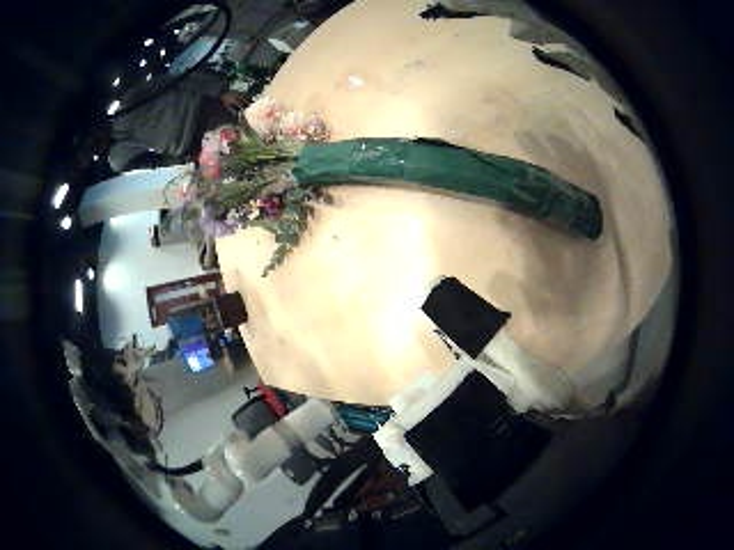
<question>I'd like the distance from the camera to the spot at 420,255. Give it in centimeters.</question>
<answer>Approximately 15.5 centimeters.</answer>
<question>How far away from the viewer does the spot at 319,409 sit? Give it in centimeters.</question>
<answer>Approximately 38.3 centimeters.</answer>
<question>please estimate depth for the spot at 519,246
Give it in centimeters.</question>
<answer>Approximately 10.4 centimeters.</answer>
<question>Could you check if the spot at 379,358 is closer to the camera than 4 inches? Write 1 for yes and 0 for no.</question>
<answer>0</answer>
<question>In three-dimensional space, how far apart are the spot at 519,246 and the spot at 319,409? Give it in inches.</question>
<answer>Approximately 21.2 inches.</answer>
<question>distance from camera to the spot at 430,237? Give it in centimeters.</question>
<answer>Approximately 14.7 centimeters.</answer>
